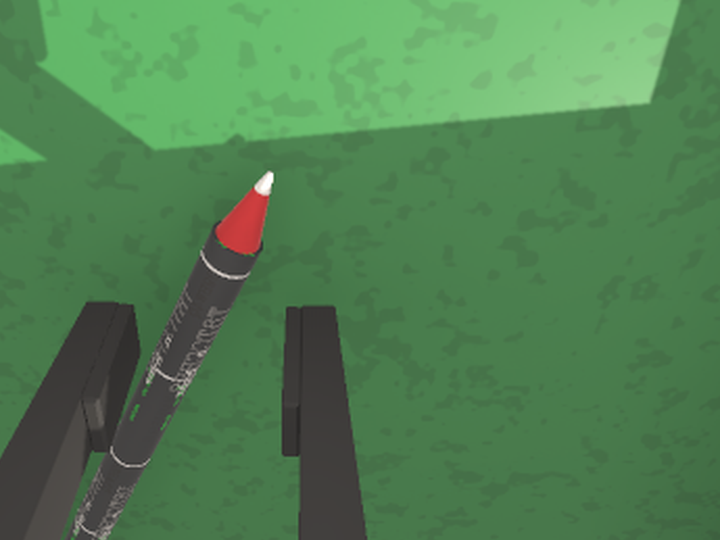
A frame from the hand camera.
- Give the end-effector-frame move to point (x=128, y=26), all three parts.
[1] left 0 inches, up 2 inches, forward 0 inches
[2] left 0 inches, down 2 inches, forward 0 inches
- [1]
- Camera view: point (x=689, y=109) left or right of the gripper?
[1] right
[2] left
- [1]
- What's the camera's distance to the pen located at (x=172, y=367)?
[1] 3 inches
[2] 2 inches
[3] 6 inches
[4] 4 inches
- [4]
